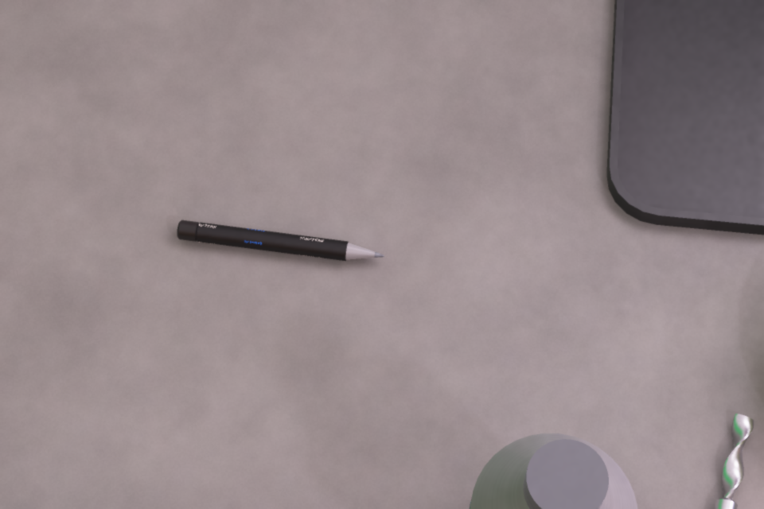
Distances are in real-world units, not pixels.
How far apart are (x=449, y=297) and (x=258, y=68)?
0.543 ft

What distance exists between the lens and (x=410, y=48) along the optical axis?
80.1 centimetres

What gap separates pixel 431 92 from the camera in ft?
2.588

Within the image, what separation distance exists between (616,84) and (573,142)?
3.8 cm

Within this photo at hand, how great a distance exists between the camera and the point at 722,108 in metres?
0.781

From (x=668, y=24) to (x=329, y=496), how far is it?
31.6 centimetres

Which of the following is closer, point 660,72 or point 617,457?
point 617,457

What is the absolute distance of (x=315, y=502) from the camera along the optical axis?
693 millimetres

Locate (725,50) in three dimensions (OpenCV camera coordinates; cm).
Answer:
(18.3, -10.9, 79.7)

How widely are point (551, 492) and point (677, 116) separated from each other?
0.986ft

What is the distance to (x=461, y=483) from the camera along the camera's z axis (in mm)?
697

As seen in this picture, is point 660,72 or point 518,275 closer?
point 518,275

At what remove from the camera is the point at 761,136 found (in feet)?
2.540

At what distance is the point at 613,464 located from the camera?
0.589 metres

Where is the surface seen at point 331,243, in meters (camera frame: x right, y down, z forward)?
(-0.025, -0.005, 0.739)

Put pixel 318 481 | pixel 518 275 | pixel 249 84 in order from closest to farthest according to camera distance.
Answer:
pixel 318 481, pixel 518 275, pixel 249 84

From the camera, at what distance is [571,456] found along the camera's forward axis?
0.547 metres

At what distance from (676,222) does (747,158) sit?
5.5 cm

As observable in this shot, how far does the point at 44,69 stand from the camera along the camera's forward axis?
31.28 inches

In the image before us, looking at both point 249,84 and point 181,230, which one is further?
point 249,84

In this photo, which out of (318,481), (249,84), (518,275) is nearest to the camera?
(318,481)

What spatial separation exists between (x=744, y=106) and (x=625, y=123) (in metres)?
0.064

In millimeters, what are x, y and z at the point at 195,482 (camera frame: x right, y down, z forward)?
(-87, 106, 697)
